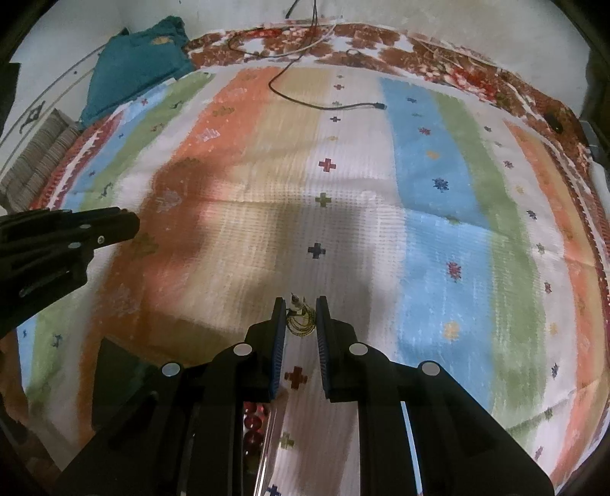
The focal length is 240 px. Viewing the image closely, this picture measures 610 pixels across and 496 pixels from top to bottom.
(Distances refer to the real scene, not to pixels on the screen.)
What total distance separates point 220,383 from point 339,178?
0.769ft

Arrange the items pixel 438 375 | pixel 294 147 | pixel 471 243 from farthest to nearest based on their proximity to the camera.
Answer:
pixel 294 147, pixel 471 243, pixel 438 375

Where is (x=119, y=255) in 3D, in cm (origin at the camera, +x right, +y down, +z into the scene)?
(-21.7, 0.6, 21.2)

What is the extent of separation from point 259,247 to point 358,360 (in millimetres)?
166

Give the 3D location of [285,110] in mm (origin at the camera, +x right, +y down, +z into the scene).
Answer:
(-30, -221, 325)

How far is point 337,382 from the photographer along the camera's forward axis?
0.226ft

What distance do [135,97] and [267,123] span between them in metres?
0.492

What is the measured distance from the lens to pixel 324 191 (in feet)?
0.796

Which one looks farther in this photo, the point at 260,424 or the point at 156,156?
the point at 156,156

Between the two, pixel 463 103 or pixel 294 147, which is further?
pixel 463 103

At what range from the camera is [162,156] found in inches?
11.32

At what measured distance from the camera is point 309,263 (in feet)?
0.692

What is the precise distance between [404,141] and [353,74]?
25.1 cm

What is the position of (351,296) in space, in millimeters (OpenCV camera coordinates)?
(40, 40, 195)

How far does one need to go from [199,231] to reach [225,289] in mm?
74

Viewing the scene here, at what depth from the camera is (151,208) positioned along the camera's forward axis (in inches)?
9.67

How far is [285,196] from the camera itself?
24.4 centimetres

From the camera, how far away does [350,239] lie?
0.219 meters

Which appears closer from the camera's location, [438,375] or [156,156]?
[438,375]

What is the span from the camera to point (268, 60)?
45.0cm

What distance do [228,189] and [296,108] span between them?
18.8cm

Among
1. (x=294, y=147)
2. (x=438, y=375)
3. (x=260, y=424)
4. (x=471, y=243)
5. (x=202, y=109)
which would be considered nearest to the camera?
(x=438, y=375)

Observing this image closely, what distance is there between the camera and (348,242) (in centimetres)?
21.8
